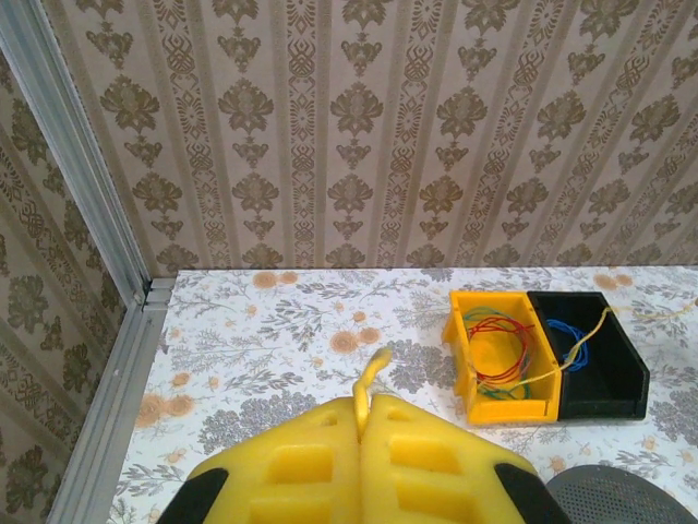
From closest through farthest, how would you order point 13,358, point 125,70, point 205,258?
point 13,358, point 125,70, point 205,258

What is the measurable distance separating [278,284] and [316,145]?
0.251 m

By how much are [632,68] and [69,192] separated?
2.449 feet

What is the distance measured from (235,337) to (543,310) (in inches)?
18.70

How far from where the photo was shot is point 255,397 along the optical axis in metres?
0.573

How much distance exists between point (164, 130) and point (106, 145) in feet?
0.274

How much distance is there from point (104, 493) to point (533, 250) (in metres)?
0.733

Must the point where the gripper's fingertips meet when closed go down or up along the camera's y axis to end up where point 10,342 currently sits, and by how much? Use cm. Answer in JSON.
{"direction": "down", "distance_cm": 5.0}

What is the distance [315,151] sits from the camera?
1.941 feet

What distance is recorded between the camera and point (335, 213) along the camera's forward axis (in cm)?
67.2

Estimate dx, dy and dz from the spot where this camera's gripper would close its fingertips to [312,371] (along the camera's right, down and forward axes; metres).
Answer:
(-0.059, 0.121, 0.514)

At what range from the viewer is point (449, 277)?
758 mm

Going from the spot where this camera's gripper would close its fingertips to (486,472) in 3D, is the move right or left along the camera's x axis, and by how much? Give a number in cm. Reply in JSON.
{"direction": "right", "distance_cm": 1.8}

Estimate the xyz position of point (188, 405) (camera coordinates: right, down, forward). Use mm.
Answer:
(-218, 189, 560)

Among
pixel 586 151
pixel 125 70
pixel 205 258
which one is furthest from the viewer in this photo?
pixel 205 258

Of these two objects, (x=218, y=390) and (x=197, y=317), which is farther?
(x=197, y=317)

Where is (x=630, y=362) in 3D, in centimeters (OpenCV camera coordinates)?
(37.9, 13.6, 57.2)

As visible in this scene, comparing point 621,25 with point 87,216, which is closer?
point 621,25

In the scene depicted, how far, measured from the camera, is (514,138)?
0.599m

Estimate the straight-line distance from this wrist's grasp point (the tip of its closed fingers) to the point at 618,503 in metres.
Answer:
0.500

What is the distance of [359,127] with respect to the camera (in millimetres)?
571

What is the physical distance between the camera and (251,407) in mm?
563

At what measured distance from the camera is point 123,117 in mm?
534

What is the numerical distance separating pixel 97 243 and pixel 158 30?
32.2 cm

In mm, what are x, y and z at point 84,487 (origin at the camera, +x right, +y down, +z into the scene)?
(-322, 270, 505)

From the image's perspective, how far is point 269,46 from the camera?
49.0cm

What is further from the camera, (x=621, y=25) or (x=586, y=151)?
(x=586, y=151)
